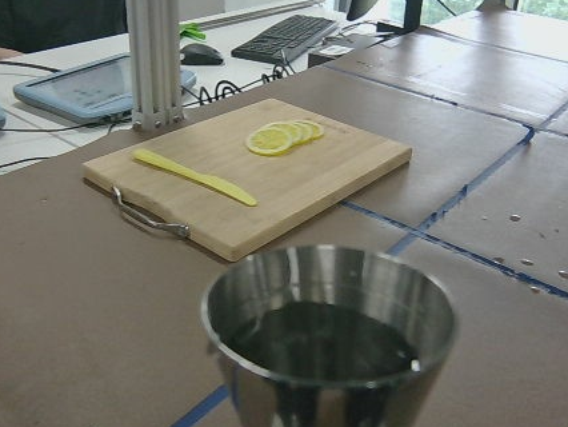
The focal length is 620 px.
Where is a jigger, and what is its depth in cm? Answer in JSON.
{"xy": [331, 336], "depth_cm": 23.0}
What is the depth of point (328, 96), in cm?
98.9
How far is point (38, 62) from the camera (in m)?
1.368
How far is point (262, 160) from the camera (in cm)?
72.6
